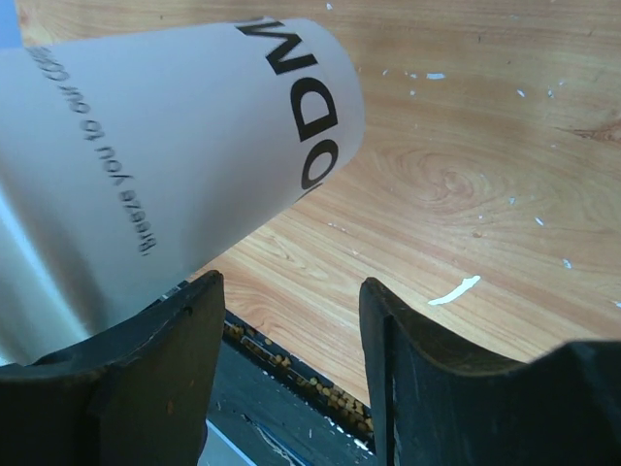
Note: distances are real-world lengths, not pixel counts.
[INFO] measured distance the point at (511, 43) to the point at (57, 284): 18.0cm.
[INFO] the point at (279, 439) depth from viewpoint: 36.0cm.
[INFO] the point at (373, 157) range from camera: 22.4cm.
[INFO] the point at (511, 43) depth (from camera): 16.7cm.
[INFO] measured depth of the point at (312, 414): 32.5cm.
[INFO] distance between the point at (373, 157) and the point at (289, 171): 9.7cm.
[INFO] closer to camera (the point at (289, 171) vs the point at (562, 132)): The point at (289, 171).
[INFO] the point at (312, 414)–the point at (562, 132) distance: 26.1cm.
